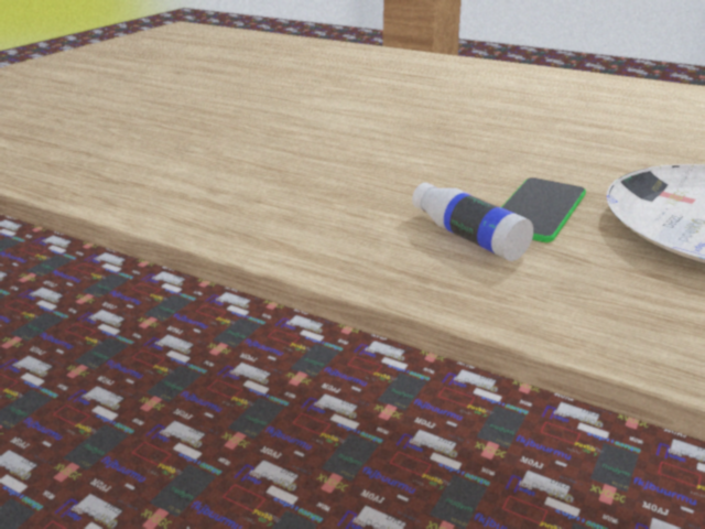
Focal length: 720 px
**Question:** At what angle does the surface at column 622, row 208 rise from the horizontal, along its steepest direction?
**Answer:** ~27 degrees

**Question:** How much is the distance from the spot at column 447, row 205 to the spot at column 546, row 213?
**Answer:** ~12.5 centimetres

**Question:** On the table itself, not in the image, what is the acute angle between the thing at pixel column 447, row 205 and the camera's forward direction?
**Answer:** ~38 degrees

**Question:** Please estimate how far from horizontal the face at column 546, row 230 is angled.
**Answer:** ~2 degrees

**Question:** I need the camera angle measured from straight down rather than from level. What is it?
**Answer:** ~61 degrees

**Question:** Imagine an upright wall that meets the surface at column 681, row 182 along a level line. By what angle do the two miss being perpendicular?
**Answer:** ~24 degrees

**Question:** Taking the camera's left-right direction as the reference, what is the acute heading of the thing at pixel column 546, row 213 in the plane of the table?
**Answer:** ~60 degrees

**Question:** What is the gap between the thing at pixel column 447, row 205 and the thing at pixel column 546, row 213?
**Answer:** ~1.0 centimetres

